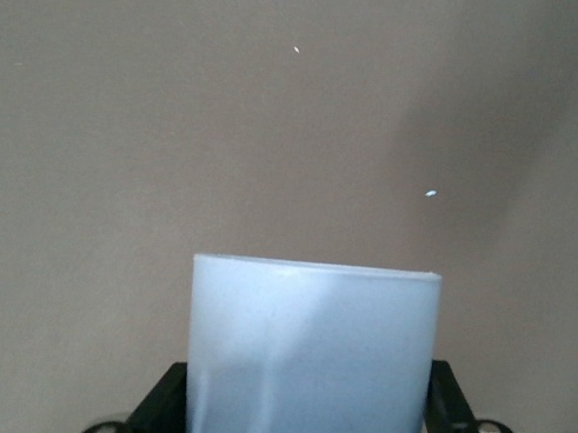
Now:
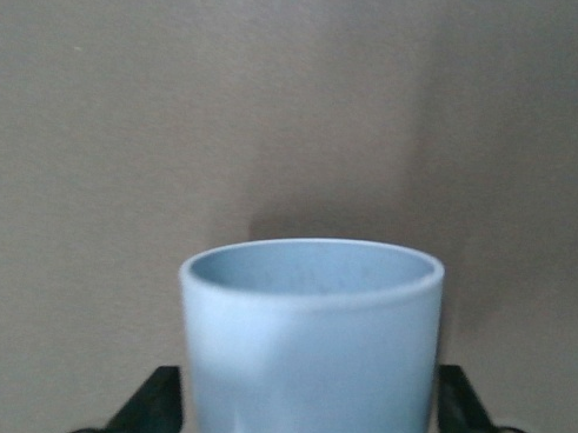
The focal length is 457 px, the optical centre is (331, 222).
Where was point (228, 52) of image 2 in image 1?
[242, 157]
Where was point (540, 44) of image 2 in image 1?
[392, 187]
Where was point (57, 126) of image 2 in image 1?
[151, 172]
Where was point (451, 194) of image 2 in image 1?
[333, 247]
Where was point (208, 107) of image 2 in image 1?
[227, 181]
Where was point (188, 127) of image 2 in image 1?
[215, 188]
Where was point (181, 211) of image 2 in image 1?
[204, 226]
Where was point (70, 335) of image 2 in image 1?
[139, 271]
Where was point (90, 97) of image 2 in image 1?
[169, 162]
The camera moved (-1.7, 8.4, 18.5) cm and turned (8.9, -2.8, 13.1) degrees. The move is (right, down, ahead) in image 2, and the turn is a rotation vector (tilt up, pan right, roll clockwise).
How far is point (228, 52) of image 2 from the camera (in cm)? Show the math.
In image 1: (242, 157)
Lens distortion: small
Corrected for the turn = (242, 157) rotated by (-8.9, 2.8, -13.1) degrees = (261, 247)
Parallax in y = 247 - 52 = 195 px
Pixels from centre = 247 - 222 = 25 px
Depth = (focal length · move down - pixels from centre · move ahead) / parallax = (457 · 8.4 - 25 · 18.5) / 195 = (3838.8 - 462.5) / 195 = 3376.3 / 195 = 17.3 cm
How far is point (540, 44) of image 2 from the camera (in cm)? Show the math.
In image 1: (392, 187)
Lens distortion: small
Corrected for the turn = (392, 187) rotated by (-8.9, 2.8, -13.1) degrees = (413, 242)
Parallax in y = 242 - 44 = 198 px
Pixels from centre = 242 - 222 = 20 px
Depth = (focal length · move down - pixels from centre · move ahead) / parallax = (457 · 8.4 - 20 · 18.5) / 198 = (3838.8 - 370) / 198 = 3468.8 / 198 = 17.5 cm
